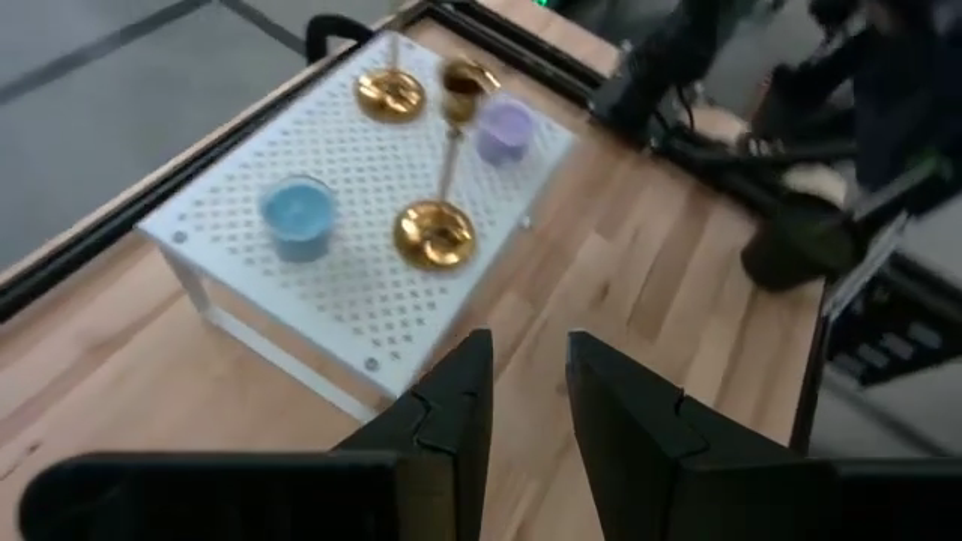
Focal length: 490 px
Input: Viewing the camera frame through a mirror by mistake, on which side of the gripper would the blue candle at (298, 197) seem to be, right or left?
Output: right
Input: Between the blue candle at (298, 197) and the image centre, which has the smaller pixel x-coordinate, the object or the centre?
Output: the object
